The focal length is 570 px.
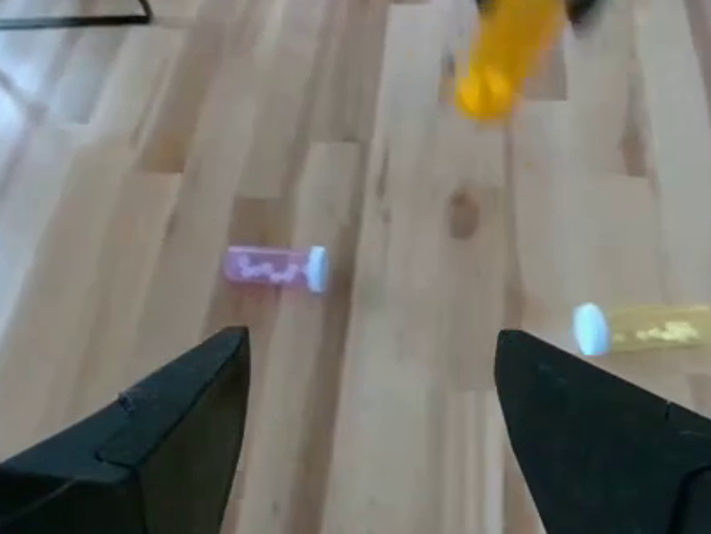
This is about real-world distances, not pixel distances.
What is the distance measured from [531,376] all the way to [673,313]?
272 mm

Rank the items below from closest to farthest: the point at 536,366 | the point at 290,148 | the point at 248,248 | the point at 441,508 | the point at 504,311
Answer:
the point at 536,366 < the point at 441,508 < the point at 504,311 < the point at 248,248 < the point at 290,148

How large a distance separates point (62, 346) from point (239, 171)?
0.537 ft

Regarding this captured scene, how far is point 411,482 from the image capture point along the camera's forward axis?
0.975 feet

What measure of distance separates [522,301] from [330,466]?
14.3cm

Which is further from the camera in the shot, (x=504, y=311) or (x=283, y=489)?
(x=504, y=311)

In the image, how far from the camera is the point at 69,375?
341 millimetres

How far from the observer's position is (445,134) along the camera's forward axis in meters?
0.40

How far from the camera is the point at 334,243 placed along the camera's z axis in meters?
0.36

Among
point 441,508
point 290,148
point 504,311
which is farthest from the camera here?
point 290,148

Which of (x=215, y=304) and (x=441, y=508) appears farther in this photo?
(x=215, y=304)

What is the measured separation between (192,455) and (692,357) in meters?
0.32

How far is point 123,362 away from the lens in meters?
0.34

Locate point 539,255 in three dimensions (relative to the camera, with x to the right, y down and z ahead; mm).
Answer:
(111, -7, 347)

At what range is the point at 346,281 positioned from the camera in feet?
1.15

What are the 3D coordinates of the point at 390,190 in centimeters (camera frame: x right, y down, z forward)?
(2.3, -5.1, 37.8)

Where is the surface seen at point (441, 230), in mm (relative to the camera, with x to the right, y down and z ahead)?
(54, -23, 361)

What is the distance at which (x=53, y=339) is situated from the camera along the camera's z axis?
352 mm

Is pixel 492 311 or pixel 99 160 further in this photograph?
pixel 99 160

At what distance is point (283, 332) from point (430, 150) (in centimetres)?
16.0

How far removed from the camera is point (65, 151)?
42.3 cm

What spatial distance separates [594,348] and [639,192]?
115 millimetres

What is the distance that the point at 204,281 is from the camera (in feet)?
1.18
